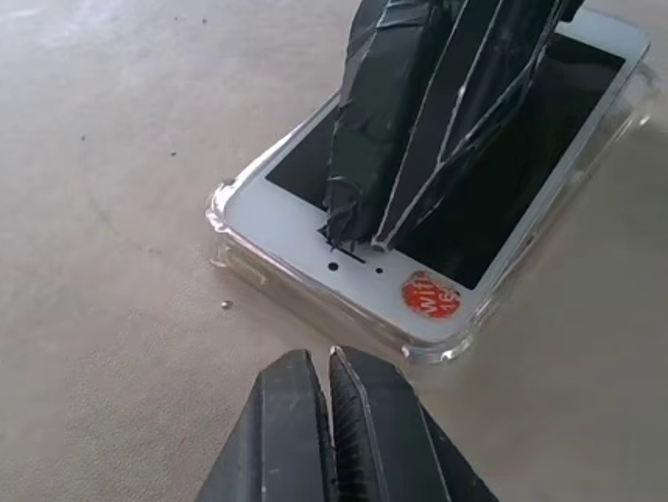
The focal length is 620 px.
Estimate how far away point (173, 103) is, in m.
0.16
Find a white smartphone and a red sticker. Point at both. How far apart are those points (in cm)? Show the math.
White smartphone: pixel (296, 215), depth: about 12.6 cm
Red sticker: pixel (432, 293), depth: about 11.7 cm
Offset across the image: about 3.0 cm
Depth offset = 12.6 - 11.7 = 0.9 cm
Straight-line distance = sqrt(offset across the image^2 + depth offset^2) = sqrt(3.0^2 + 0.9^2) = 3.1 cm
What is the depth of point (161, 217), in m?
0.14
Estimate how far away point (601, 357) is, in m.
0.12
